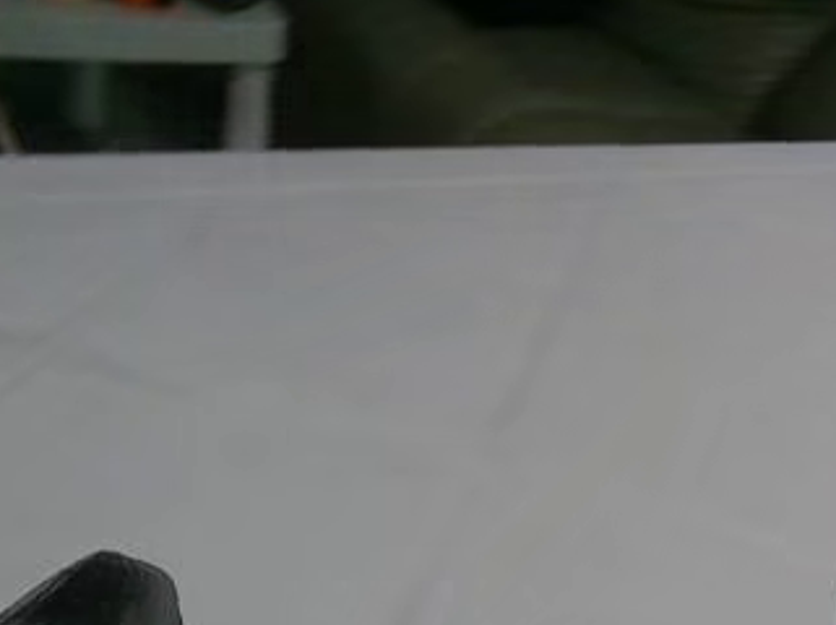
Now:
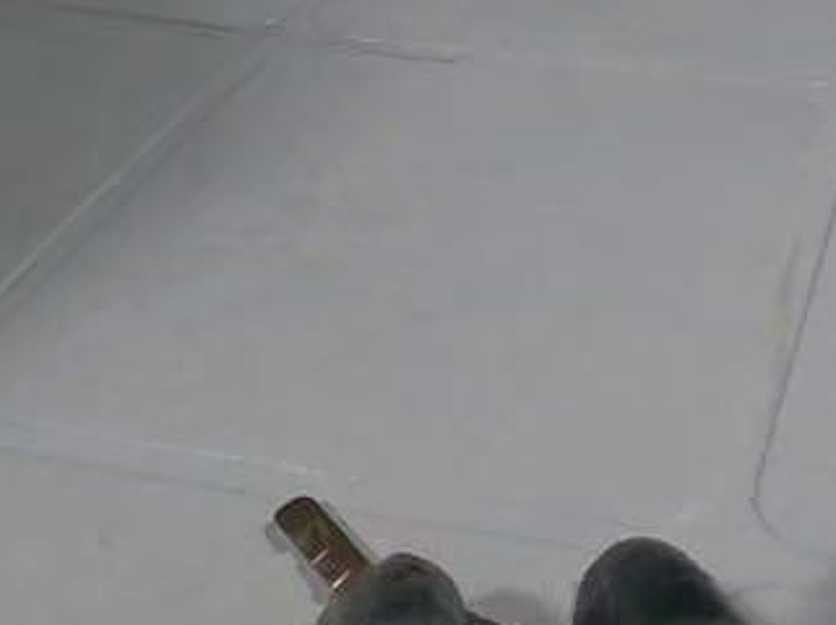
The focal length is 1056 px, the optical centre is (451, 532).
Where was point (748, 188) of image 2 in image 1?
[383, 543]
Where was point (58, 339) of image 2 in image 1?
out of view
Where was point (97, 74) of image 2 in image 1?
out of view
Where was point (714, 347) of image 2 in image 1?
out of view
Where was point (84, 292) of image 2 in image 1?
out of view
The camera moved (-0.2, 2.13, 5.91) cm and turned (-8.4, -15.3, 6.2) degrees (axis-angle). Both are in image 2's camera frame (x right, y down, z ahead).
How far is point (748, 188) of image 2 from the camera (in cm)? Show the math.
Match in image 1: (383, 543)
Lens distortion: small
Without the rotation = (383, 543) rotated by (8.4, 15.3, -6.2) degrees = (662, 377)
Disparity in y = 377 - 188 = 189 px
Pixels from centre = 377 - 532 = -155 px
Depth = (focal length * move down - pixels from centre * move ahead) / disparity = (1056 * 2.13 - (-155) * 5.91) / 189 = (2249.28 - (-916.05)) / 189 = 3165.33 / 189 = 16.7 cm
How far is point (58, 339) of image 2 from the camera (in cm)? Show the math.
Match in image 1: out of view, so can't triangulate
Depth ~ 14.7 cm
